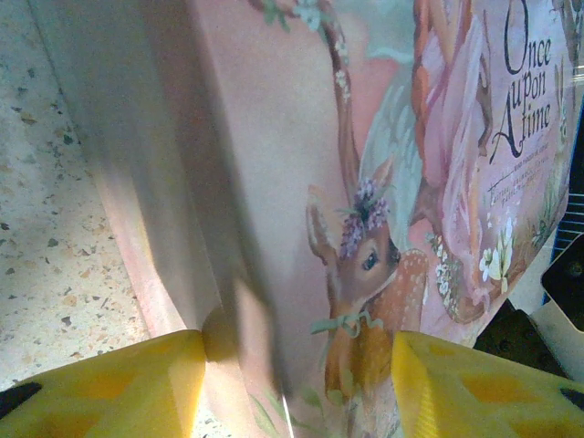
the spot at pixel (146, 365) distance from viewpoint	7.0 centimeters
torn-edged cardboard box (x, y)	Not in this picture
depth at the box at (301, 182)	5.9 centimeters
